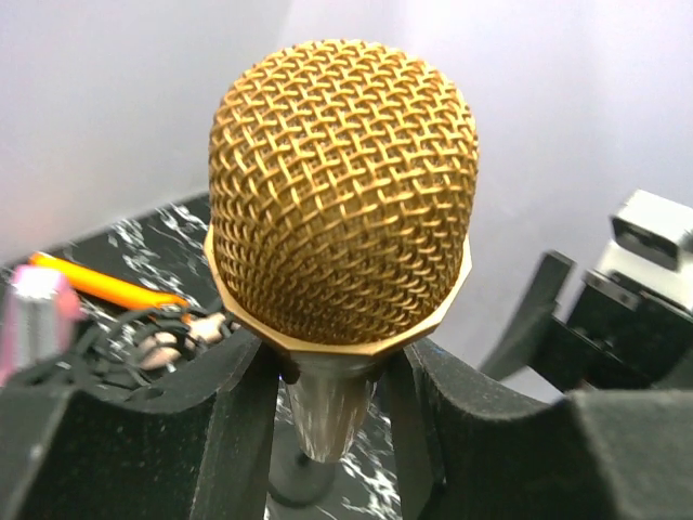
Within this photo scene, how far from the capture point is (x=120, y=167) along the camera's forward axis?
0.67 metres

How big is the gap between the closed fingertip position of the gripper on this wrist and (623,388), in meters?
0.24

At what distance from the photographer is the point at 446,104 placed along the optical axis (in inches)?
2.76

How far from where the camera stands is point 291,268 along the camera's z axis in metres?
0.07

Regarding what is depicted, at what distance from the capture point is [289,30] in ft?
2.39

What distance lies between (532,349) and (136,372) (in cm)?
49.9

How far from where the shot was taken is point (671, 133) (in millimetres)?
484

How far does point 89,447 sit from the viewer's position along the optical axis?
37mm

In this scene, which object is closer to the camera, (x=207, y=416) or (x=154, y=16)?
(x=207, y=416)

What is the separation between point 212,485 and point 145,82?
2.190ft

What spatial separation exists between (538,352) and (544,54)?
39.3cm

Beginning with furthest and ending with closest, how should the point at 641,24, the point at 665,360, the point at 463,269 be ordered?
1. the point at 641,24
2. the point at 665,360
3. the point at 463,269

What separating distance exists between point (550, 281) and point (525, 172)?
0.34 meters

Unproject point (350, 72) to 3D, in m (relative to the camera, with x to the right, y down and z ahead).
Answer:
(0.002, -0.032, 0.071)

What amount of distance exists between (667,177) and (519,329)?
0.36 m

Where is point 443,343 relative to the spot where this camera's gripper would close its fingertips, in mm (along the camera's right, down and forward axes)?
(198, 132, 643)

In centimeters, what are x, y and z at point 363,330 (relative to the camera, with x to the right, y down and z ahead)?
(0.5, 1.3, 8.0)

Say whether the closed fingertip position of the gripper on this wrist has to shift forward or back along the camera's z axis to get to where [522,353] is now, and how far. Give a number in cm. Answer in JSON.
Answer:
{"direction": "forward", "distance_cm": 17.1}

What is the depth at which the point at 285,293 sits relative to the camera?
0.245 ft

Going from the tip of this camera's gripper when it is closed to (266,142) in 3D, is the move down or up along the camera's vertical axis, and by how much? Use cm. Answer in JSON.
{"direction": "up", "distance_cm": 3.7}

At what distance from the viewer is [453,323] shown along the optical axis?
0.76 m

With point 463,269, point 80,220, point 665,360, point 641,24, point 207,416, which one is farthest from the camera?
point 80,220

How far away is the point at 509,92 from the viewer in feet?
1.84

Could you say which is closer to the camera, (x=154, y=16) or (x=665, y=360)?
(x=665, y=360)

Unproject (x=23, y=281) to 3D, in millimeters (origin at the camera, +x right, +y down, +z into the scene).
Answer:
(-303, 17, 402)

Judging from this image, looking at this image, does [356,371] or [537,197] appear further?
[537,197]

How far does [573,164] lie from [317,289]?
58.8 centimetres
